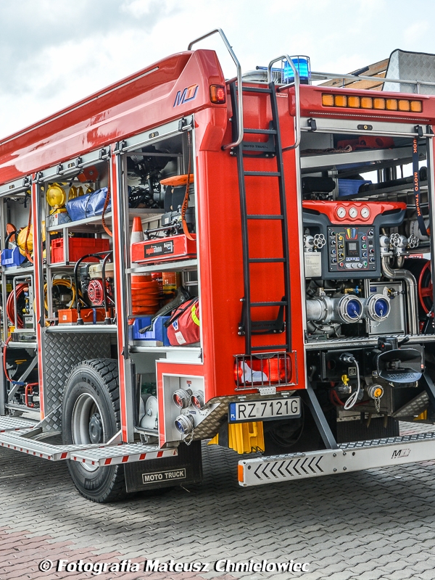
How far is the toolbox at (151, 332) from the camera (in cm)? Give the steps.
Edges: (131, 330), (166, 330)
Actual size ≈ 25.4 cm
Apparent size = 166 - 131 = 35 px
Focal length ≈ 800 px
Distance = focal length · actual size / apparent size = 800 · 25.4 / 35 = 580.6 cm
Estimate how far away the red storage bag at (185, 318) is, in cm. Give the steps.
Edges: (186, 301), (186, 344)
Actual size ≈ 28.8 cm
Apparent size = 344 - 301 = 43 px
Distance = focal length · actual size / apparent size = 800 · 28.8 / 43 = 535.8 cm
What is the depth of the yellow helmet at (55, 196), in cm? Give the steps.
Edges: (55, 182), (55, 208)
Actual size ≈ 22.5 cm
Apparent size = 208 - 182 = 26 px
Distance = focal length · actual size / apparent size = 800 · 22.5 / 26 = 692.3 cm
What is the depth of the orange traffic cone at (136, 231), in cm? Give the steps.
Edges: (135, 216), (138, 242)
Actual size ≈ 19.3 cm
Apparent size = √((138 - 135)² + (242 - 216)²) = 26 px
Distance = focal length · actual size / apparent size = 800 · 19.3 / 26 = 593.8 cm
